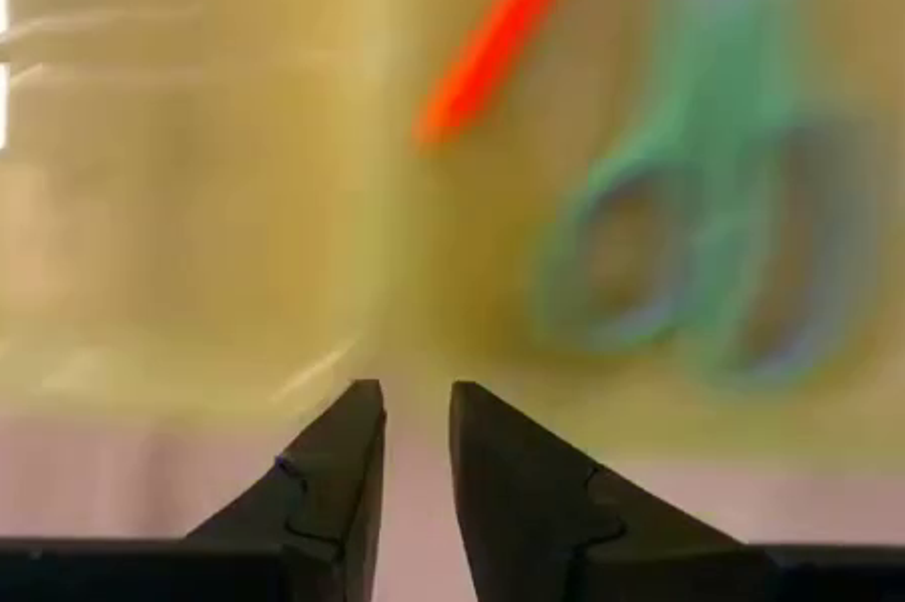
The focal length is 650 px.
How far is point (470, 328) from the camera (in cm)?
16.8
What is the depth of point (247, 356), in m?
0.175
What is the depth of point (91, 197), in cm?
17.7
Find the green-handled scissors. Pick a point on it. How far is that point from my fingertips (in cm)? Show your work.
Where the fingertips would meet: pixel (428, 414), depth ≈ 11.0 cm
Green-handled scissors: pixel (735, 115), depth ≈ 15.5 cm
Forward = object depth − fingertip depth = 15.5 − 11.0 = 4.5 cm
Right of the fingertips ≈ 7.8 cm
Down from the fingertips ≈ -6.4 cm
Total distance = √(forward² + right² + down²) = √(4.5² + 7.8² + (-6.4)²) = 11.0 cm
